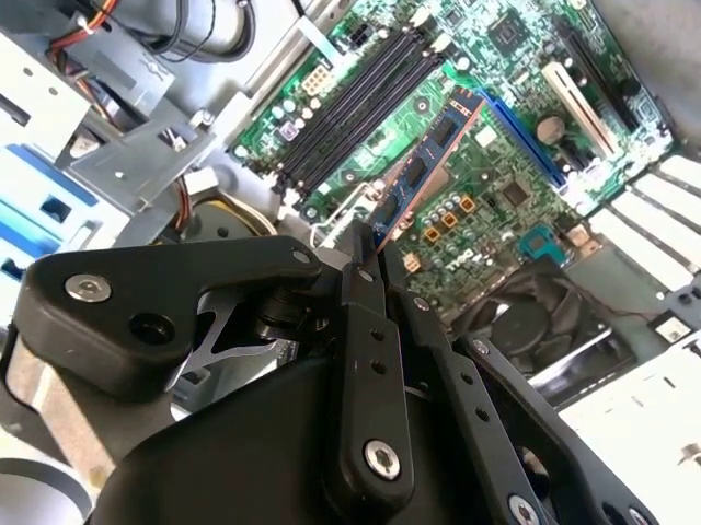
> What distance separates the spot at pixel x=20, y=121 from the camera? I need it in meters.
About 0.177 meters
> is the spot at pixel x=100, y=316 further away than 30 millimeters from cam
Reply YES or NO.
YES
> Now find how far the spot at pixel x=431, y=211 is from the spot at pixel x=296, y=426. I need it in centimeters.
About 30.2 centimeters
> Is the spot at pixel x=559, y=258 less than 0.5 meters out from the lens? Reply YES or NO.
YES
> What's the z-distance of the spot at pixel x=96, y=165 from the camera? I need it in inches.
About 8.1 inches
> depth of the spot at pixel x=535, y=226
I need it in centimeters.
About 36.3 centimeters
